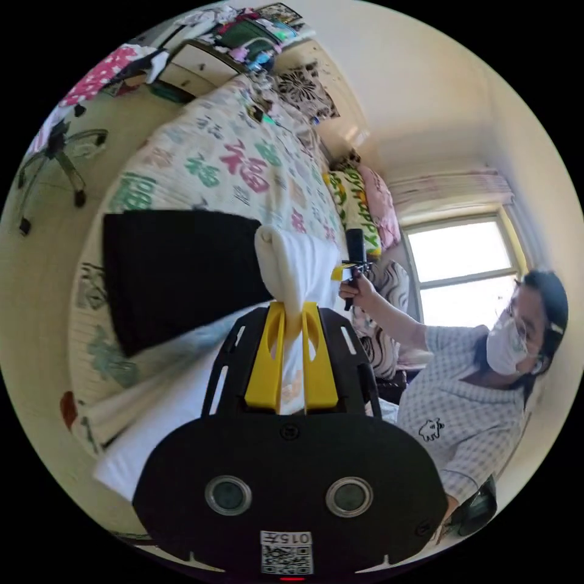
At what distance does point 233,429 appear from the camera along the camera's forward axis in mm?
45

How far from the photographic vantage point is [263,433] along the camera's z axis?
45 mm

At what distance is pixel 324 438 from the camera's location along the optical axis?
0.043 metres
